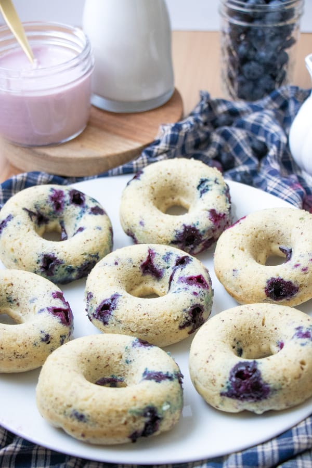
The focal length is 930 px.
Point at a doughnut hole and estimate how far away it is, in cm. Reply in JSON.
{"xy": [108, 369], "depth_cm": 47.4}
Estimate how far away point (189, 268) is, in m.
0.518
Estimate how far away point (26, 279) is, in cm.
51.9
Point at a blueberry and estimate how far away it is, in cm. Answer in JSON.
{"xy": [246, 383], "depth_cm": 45.1}
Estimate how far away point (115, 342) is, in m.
0.476
